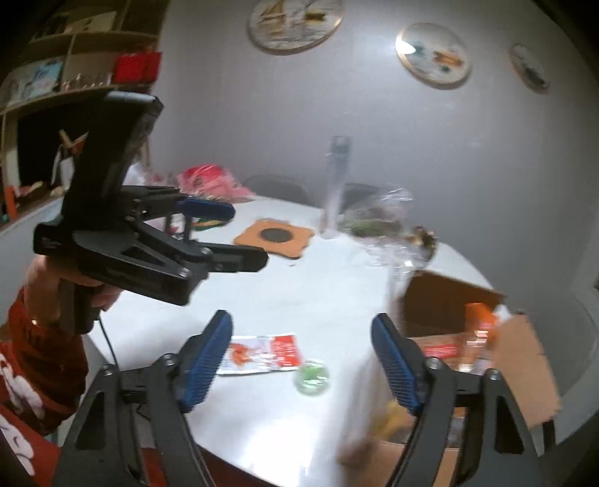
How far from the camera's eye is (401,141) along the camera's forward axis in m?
1.01

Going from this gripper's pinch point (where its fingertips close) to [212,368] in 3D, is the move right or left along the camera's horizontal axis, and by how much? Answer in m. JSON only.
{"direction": "left", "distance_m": 0.039}

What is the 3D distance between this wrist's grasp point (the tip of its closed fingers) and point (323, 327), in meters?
0.27

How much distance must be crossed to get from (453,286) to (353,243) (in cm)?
47.0

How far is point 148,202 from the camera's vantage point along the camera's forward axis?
0.16 metres

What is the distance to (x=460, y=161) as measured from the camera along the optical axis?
92.4 centimetres

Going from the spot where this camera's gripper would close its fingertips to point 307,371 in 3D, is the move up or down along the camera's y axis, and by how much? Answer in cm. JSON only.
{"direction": "down", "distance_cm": 11.8}

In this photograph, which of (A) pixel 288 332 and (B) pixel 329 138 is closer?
(A) pixel 288 332

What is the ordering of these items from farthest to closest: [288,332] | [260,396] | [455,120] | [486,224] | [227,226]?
[486,224] → [455,120] → [227,226] → [288,332] → [260,396]

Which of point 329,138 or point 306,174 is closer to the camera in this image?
point 329,138

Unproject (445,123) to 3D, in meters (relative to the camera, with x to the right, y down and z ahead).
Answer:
(0.757, -0.676, 0.866)

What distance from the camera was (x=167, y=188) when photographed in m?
0.21

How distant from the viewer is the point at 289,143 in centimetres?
122.1

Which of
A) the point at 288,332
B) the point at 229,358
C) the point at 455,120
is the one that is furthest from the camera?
the point at 455,120

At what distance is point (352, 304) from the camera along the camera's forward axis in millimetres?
439

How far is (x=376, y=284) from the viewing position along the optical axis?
505mm

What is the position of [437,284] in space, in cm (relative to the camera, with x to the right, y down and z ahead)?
(15.0, 3.2, 21.5)

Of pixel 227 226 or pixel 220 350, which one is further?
pixel 227 226

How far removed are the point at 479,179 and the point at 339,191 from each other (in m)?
0.94

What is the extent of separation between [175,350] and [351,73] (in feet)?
4.41

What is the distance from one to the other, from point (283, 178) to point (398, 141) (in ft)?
2.10

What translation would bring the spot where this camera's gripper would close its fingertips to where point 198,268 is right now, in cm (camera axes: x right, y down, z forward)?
(-6.0, -2.9, -0.3)

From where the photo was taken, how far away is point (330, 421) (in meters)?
0.23

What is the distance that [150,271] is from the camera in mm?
104

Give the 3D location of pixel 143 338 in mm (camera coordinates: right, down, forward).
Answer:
(-255, 137, 297)

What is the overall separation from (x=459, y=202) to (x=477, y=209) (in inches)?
4.94

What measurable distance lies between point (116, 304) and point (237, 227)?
0.42 m
